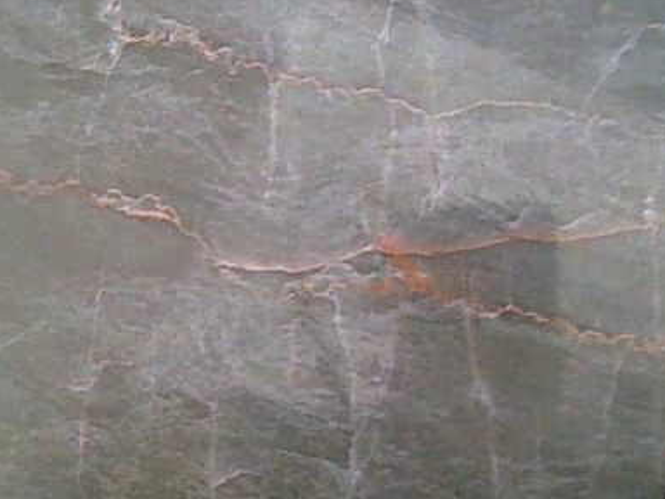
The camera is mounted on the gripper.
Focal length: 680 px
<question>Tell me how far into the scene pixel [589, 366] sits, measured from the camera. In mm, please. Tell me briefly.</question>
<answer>Roughly 95 mm.</answer>
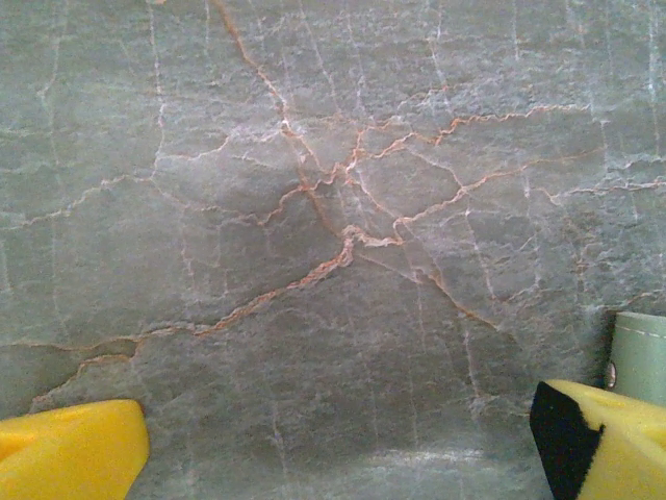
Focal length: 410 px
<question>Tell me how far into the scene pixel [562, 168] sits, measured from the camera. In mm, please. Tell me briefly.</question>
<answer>Roughly 102 mm.</answer>
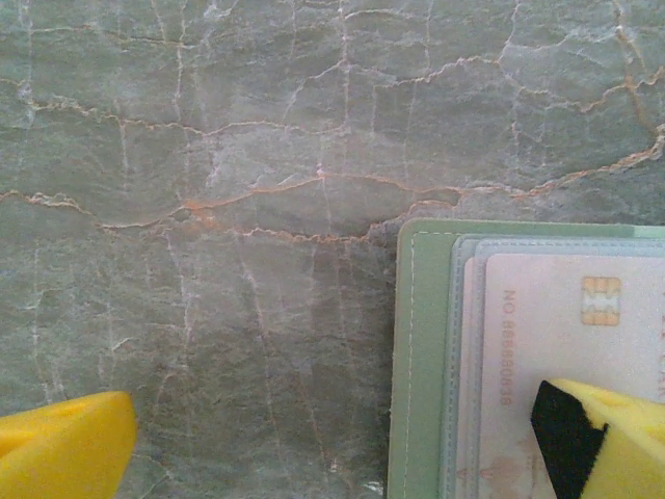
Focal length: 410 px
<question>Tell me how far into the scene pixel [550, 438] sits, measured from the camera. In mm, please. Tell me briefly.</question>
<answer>Roughly 87 mm.</answer>
